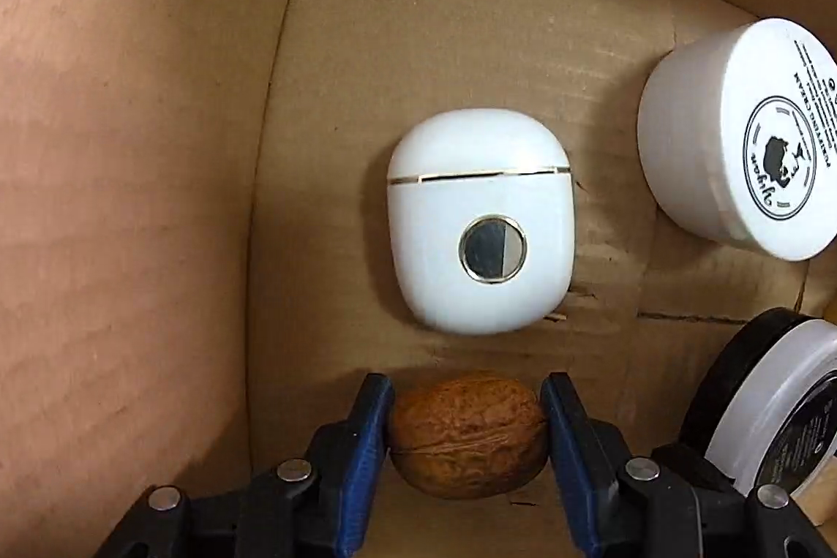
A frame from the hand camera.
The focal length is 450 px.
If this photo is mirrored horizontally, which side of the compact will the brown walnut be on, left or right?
right
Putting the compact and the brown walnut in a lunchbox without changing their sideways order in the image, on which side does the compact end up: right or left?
right
